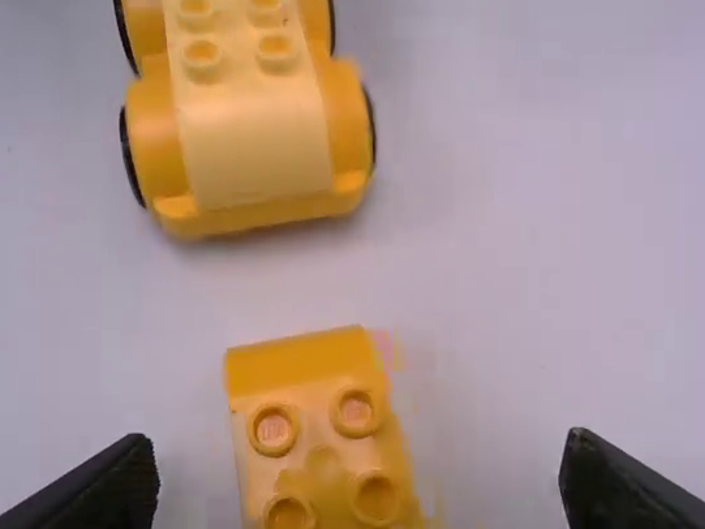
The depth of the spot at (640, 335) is 136 mm.
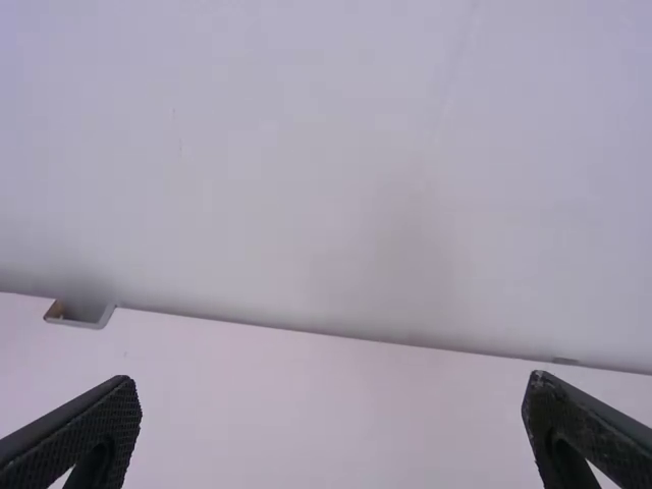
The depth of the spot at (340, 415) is 390 mm.
